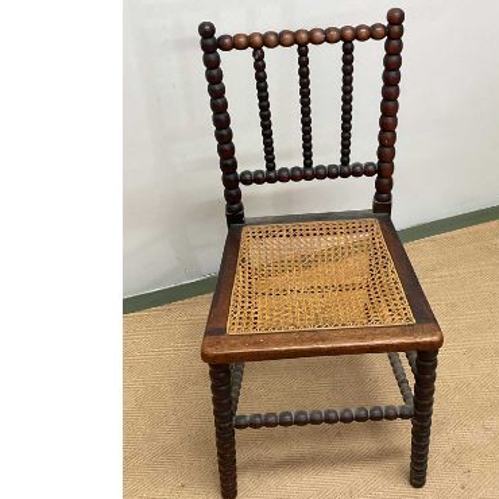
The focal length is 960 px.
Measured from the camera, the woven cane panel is 1.8 m away.
